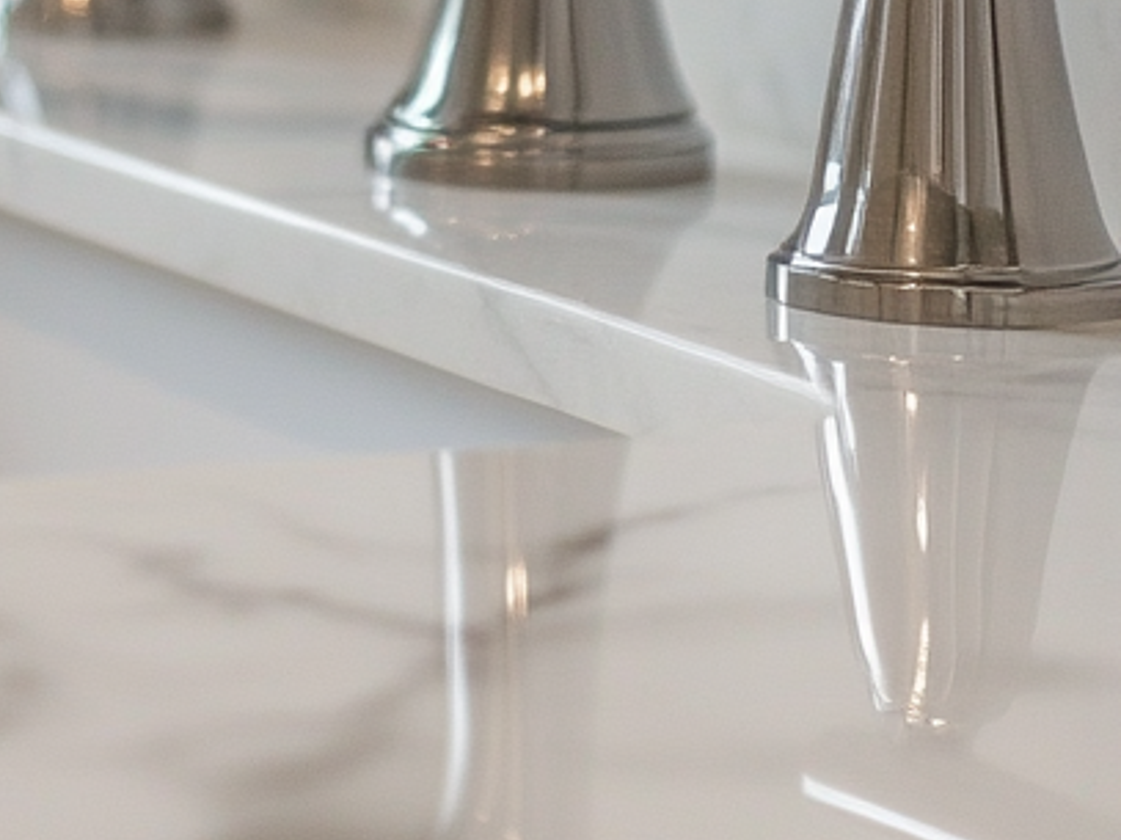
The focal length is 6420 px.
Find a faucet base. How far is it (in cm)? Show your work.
Position in the image: (546, 155)
Edges: (367, 155), (709, 155)
Apparent span = 709 - 367 = 342 px
True span ~ 5.3 cm
Depth = focal length * true span / apparent span = 6420 * 5.3 / 342 = 99.5 cm
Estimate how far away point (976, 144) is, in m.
0.920
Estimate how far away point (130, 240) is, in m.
1.013
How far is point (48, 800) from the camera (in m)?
0.729
